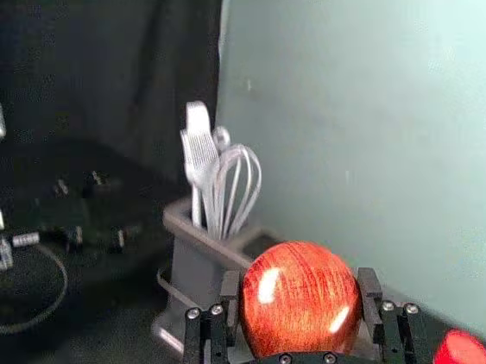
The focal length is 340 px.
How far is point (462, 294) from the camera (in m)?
0.783
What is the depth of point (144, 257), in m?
0.494
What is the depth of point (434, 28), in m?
0.675
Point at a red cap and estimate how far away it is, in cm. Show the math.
Pixel: (459, 348)
Edge pixels: (439, 346), (484, 346)
Size in the image = 484 − 439 = 45 px
Physical size ≈ 3.1 cm
Depth = focal length × physical size ÷ size in the image = 340 × 3.1 ÷ 45 = 23.4 cm
